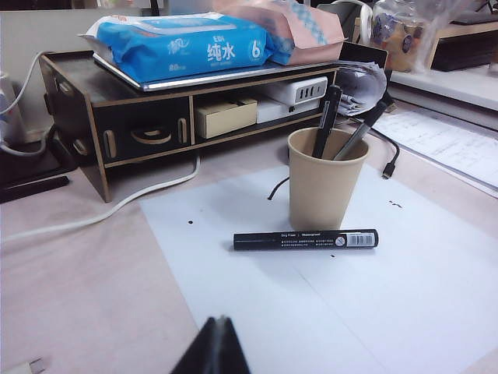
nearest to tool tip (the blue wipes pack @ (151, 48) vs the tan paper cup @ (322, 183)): The tan paper cup
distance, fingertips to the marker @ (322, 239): 247 millimeters
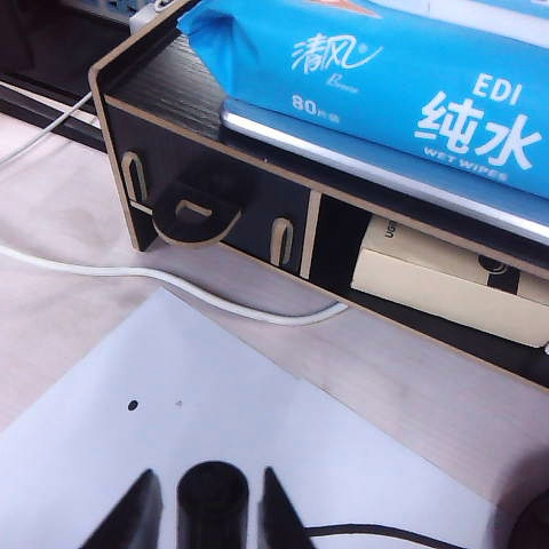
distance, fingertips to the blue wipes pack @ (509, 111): 136 millimeters
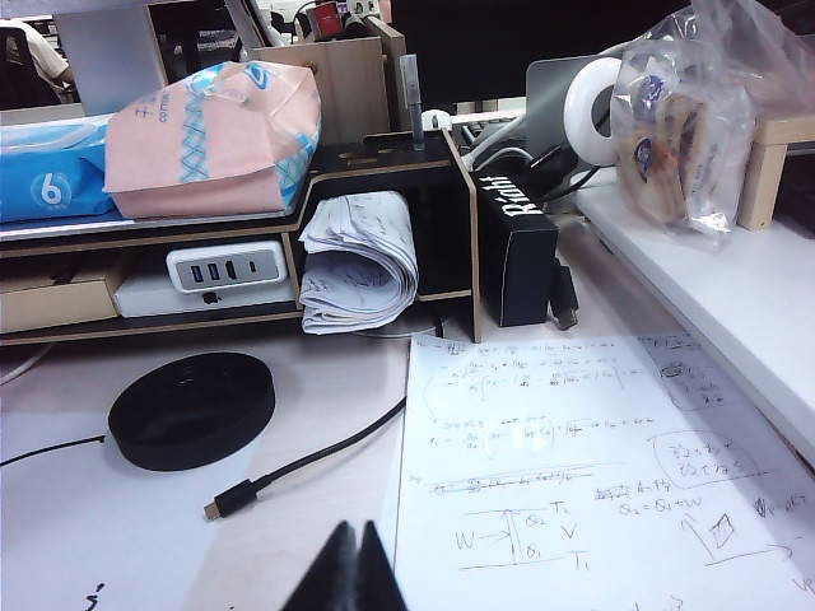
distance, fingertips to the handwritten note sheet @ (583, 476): 240 millimeters
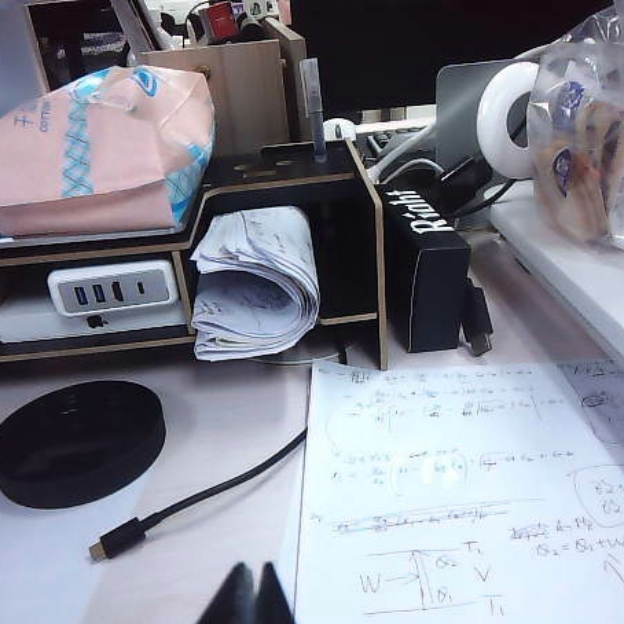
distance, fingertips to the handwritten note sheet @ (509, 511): 243 millimeters
